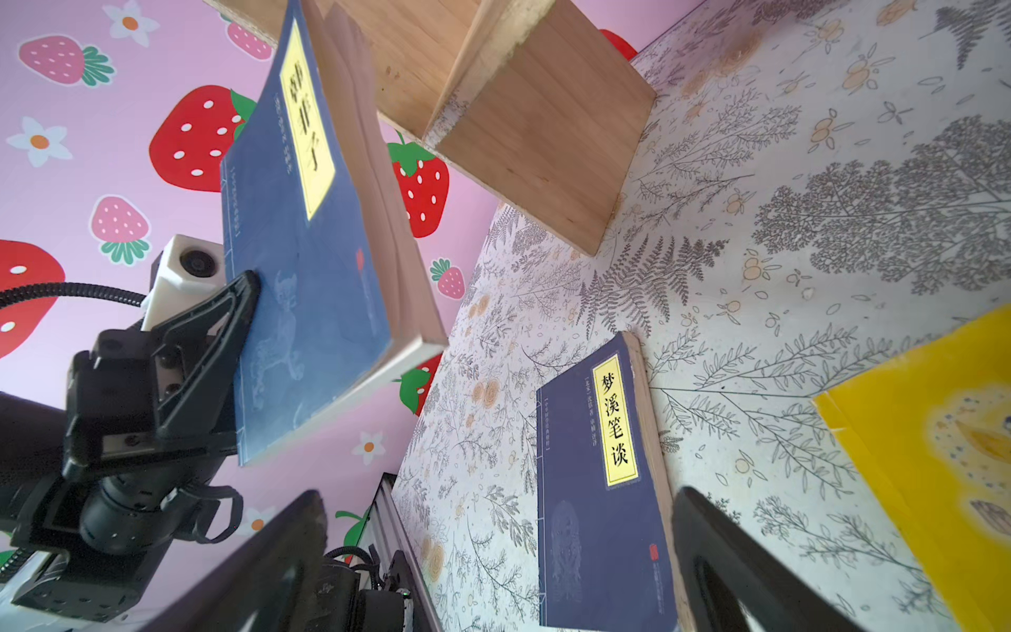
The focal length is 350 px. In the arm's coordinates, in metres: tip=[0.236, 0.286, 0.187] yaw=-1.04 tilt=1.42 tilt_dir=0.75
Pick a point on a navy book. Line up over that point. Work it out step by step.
Navy book: pixel (605, 551)
Going straight down, the gripper lands at: (809, 599)
Error right in the image ≈ -0.102 m
Error up in the image ≈ 0.040 m
Image right, in the arm's axes = (cos(yaw), sin(yaw)) = (cos(-1.04), sin(-1.04)) = (0.506, -0.862)
Image up, in the arm's axes = (-sin(yaw), cos(yaw)) = (0.862, 0.506)
Move = error right * image right + error up * image up = -0.102 * (0.506, -0.862) + 0.040 * (0.862, 0.506) = (-0.017, 0.108) m
Goal = tip + move = (0.236, 0.286) + (-0.017, 0.108) = (0.219, 0.394) m
Distance to move = sqrt((-0.017)^2 + 0.108^2) = 0.109 m
Lined up before the move (within 0.02 m)? 0.109 >= 0.02, so no
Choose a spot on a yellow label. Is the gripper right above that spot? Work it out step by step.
Yellow label: pixel (612, 413)
Going straight down, the gripper lands at: (809, 599)
Error right in the image ≈ -0.065 m
Error up in the image ≈ 0.119 m
Image right, in the arm's axes = (cos(yaw), sin(yaw)) = (cos(-1.04), sin(-1.04)) = (0.506, -0.862)
Image up, in the arm's axes = (-sin(yaw), cos(yaw)) = (0.862, 0.506)
Move = error right * image right + error up * image up = -0.065 * (0.506, -0.862) + 0.119 * (0.862, 0.506) = (0.070, 0.116) m
Goal = tip + move = (0.236, 0.286) + (0.070, 0.116) = (0.306, 0.402) m
Distance to move = sqrt(0.070^2 + 0.116^2) = 0.135 m
Lined up (within 0.02 m)? 0.135 >= 0.02, so no
